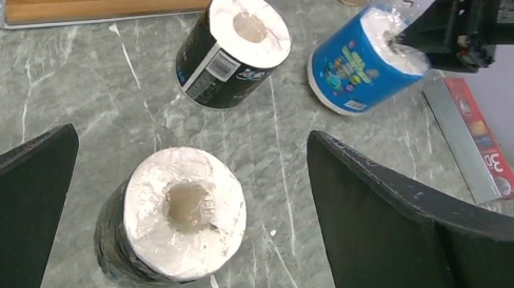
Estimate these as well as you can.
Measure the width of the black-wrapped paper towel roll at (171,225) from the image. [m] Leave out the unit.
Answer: 0.091
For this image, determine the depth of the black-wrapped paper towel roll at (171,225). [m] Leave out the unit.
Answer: 0.296
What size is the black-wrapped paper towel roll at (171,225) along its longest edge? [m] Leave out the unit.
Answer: 0.135
